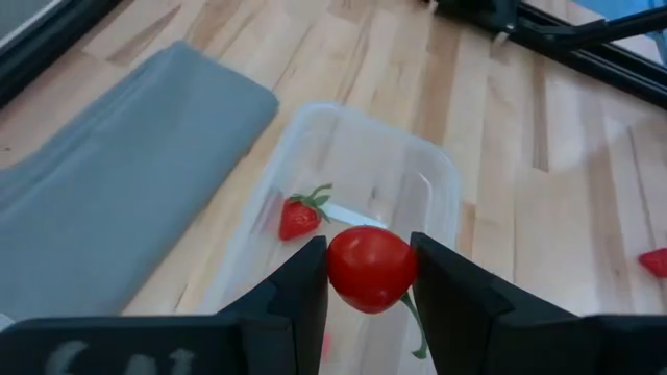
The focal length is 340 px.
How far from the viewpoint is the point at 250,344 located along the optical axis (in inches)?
1.52

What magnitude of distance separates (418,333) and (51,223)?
0.269 meters

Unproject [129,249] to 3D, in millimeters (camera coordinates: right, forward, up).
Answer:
(-140, 226, -39)

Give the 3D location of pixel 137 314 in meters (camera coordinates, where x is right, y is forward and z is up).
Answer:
(-0.133, 0.222, -0.082)

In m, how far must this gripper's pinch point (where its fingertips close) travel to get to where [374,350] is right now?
0.172

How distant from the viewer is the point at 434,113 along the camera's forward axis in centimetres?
37.6

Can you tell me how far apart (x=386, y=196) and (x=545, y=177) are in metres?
0.199

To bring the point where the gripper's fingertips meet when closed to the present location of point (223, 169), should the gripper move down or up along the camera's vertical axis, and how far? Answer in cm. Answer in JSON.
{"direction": "up", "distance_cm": 3.7}

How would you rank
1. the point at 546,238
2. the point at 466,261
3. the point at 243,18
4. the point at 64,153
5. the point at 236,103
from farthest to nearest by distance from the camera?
the point at 243,18
the point at 546,238
the point at 236,103
the point at 64,153
the point at 466,261

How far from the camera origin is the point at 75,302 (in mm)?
202

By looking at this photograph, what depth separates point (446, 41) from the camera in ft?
1.447

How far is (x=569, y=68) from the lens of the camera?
1.593 feet

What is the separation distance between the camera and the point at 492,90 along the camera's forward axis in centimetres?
42.0

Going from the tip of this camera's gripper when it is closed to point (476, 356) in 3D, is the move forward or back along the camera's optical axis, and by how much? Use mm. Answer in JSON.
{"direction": "back", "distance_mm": 46}

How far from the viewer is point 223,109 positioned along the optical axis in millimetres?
291

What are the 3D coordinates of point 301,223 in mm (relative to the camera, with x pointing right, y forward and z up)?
(-26, 249, -24)

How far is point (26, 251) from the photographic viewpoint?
205 millimetres

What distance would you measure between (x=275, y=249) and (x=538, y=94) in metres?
0.397

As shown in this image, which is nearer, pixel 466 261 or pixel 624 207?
pixel 466 261

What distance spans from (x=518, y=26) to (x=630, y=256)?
12.71 inches

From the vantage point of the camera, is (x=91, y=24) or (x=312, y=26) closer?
(x=91, y=24)

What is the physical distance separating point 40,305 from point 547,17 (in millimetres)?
649

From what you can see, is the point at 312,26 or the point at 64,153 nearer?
the point at 64,153

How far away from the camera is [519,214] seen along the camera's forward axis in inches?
13.44

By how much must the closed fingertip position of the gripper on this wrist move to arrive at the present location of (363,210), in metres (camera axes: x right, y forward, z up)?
(0.013, 0.189, 0.002)

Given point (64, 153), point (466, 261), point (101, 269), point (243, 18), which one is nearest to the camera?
point (466, 261)

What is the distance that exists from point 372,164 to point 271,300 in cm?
26.9
